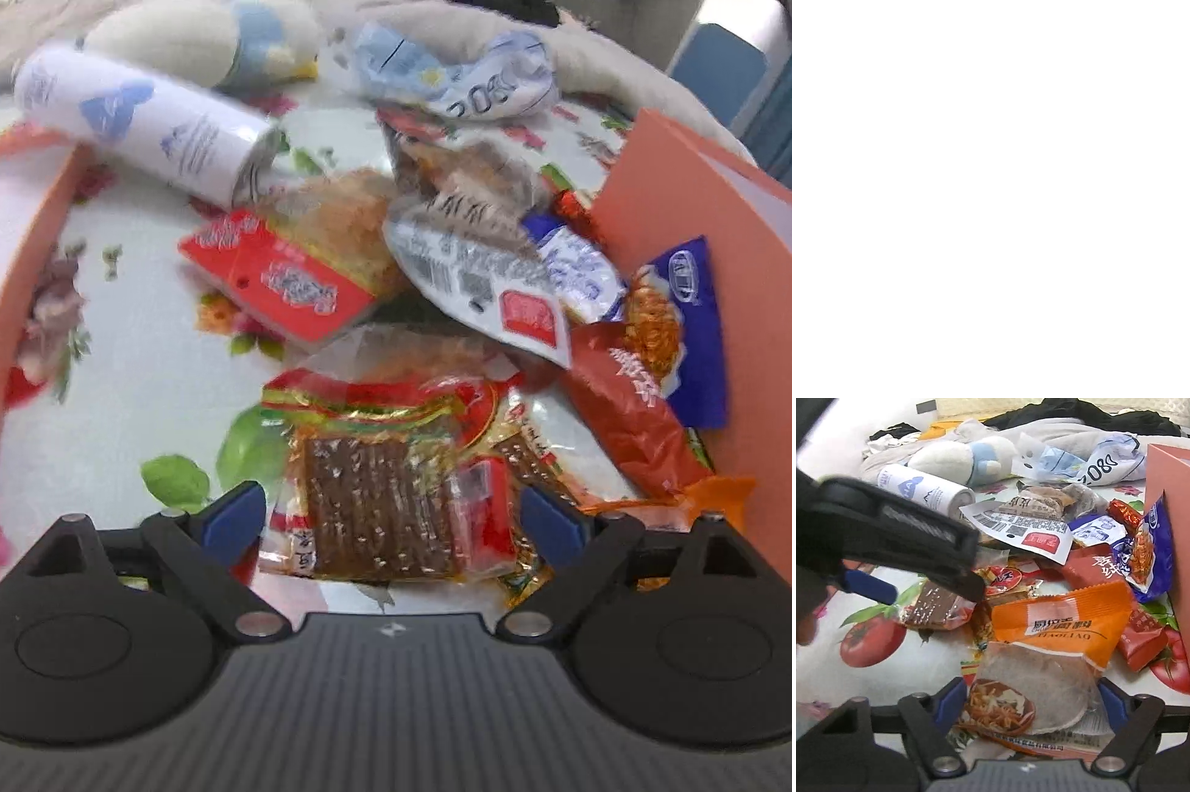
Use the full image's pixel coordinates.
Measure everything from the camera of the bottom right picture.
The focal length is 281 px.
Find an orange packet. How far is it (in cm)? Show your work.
Location: (1062, 624)
Opposite edges: (1016, 600), (1125, 629)
Size in the image = √((1125 - 1016)² + (629 - 600)²) = 113 px
Real size ≈ 6.3 cm
Distance = focal length × real size / size in the image = 281 × 6.3 / 113 = 15.7 cm
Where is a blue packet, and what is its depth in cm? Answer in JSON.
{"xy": [1149, 553], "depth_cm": 24.5}
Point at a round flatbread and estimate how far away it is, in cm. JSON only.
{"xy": [1036, 688], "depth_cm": 12.4}
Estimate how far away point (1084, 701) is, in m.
0.121
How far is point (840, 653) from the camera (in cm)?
20.9
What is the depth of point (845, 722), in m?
0.070
